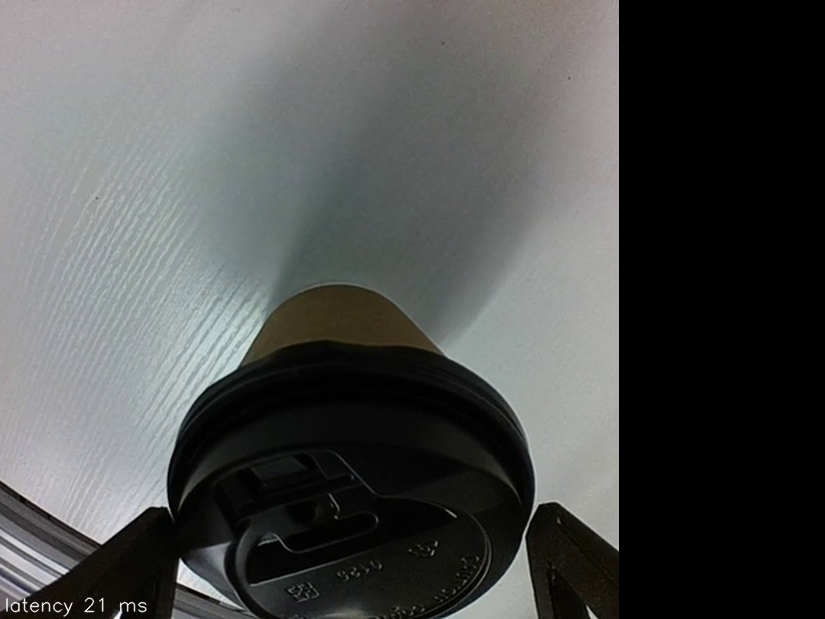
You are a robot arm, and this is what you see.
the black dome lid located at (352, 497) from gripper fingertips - 2.6 cm
